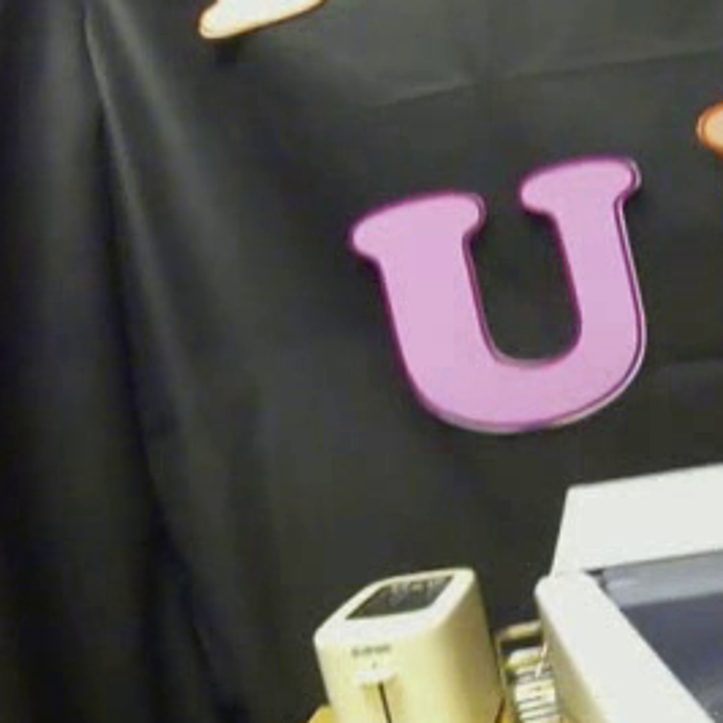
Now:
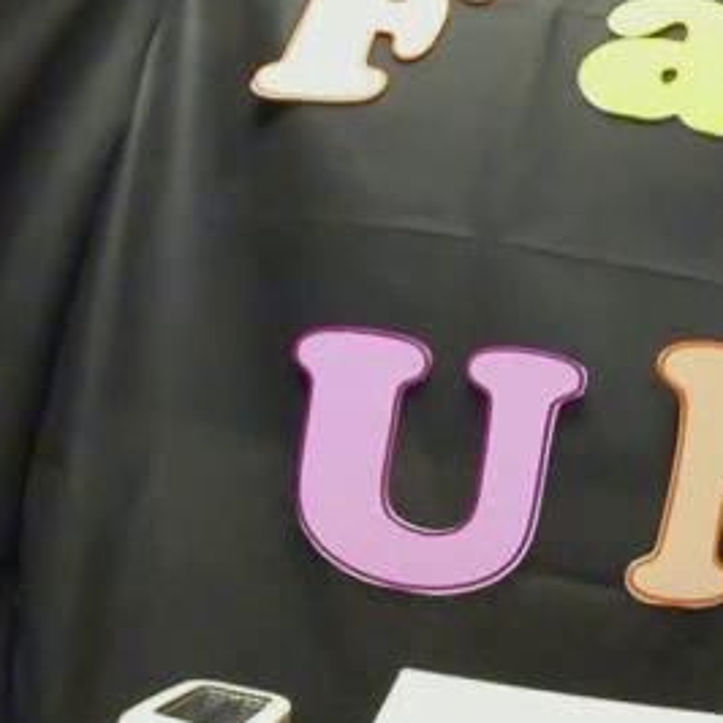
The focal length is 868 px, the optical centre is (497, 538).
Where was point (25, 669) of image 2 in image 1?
[211, 633]
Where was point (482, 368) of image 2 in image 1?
[534, 194]
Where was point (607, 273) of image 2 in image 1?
[614, 73]
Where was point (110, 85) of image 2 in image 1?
[65, 77]
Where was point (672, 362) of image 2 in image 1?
[712, 129]
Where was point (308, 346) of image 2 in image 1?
[361, 235]
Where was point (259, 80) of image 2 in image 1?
[205, 24]
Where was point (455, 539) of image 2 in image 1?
[573, 359]
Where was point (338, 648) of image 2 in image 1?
[499, 505]
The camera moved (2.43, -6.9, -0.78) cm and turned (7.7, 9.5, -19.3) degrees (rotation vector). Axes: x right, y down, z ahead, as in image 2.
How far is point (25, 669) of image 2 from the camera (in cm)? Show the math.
Same point in image 1: (211, 633)
Lens distortion: too large to triangulate
Depth: about 89.8 cm
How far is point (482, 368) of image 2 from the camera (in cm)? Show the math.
Same point in image 1: (534, 194)
Lens distortion: too large to triangulate
Depth: about 88.3 cm
